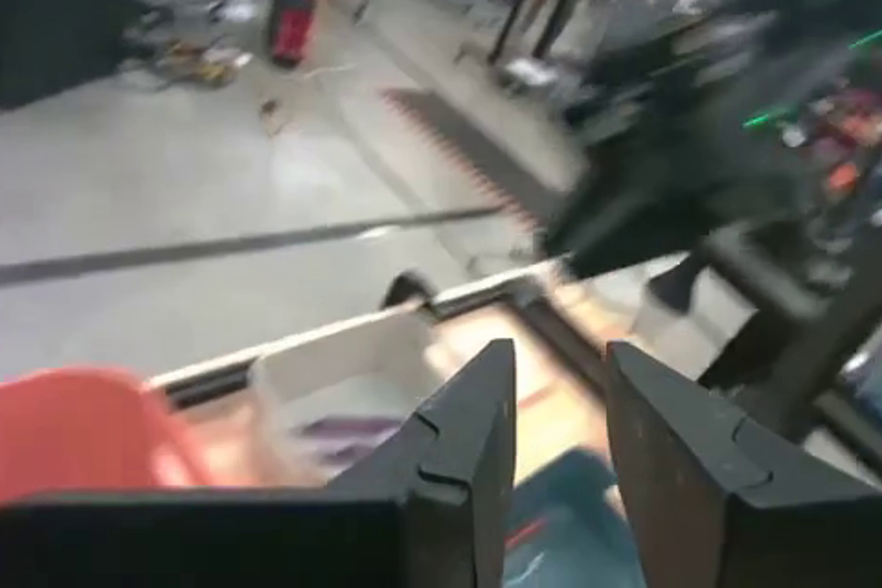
Prompt: Am I to the right of the orange bin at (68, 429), meaning I should slide left?
Response: Yes

Prompt: How much further along its pointing direction must the tool tip go to reach the level of the orange bin? (in centimeters) Digits only.
Response: 22.6

Prompt: In its own camera frame, must the tool tip rise or drop to point straight at the orange bin?
Response: down

